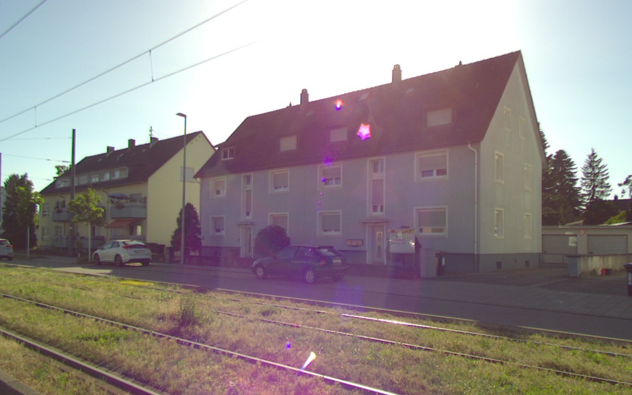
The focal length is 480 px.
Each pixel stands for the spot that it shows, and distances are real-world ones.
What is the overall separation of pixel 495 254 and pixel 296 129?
48.3 ft

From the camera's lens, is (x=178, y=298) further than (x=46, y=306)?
Yes

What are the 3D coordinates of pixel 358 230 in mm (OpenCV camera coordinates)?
(2377, 1822, 27151)

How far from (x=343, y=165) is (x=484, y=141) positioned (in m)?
8.11

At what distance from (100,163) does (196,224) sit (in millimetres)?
29482

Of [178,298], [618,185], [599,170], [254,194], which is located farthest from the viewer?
[599,170]

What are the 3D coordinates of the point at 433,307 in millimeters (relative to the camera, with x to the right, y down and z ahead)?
(2771, 2529, 11254)

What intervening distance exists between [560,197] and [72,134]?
7217 centimetres

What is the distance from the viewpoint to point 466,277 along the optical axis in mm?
19962

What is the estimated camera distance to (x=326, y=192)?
94.8ft

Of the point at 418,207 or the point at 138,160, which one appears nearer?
the point at 418,207

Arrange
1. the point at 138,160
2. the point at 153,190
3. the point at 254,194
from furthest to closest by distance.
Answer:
the point at 138,160 → the point at 153,190 → the point at 254,194

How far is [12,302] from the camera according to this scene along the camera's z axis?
999 centimetres

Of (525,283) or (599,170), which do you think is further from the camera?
(599,170)

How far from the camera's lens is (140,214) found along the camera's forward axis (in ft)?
138

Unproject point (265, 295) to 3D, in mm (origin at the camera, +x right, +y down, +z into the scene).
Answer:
(-1377, 2597, 12960)

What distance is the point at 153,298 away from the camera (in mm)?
11291

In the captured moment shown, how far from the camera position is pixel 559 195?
79.1m

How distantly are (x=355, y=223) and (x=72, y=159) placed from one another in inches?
971

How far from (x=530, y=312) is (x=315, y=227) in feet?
62.4

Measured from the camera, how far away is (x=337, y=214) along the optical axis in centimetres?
2857

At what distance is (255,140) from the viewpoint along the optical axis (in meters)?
36.8

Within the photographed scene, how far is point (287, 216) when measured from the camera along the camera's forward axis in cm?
3085
